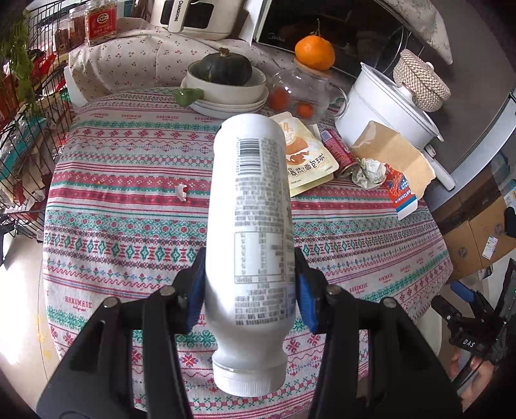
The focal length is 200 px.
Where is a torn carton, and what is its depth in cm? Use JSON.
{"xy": [409, 172], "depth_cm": 30.0}
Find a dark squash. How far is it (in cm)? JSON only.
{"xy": [223, 67], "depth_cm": 27.8}
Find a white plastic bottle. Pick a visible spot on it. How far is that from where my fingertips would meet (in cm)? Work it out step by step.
Where the fingertips would meet: pixel (249, 254), depth ≈ 13.1 cm
White plastic bottle: pixel (250, 240), depth ≈ 8.5 cm
Ahead = object depth - fingertip depth = 8.5 - 13.1 = -4.6 cm
Right of the fingertips ≈ 0.0 cm
Down from the fingertips ≈ -1.8 cm
Total distance = √(ahead² + right² + down²) = √((-4.6)² + 0.0² + (-1.8)²) = 4.9 cm
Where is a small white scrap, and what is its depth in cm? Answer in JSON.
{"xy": [180, 190], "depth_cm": 24.2}
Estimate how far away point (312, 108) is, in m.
0.387
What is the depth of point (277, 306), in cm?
7.6
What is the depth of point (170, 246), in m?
0.202
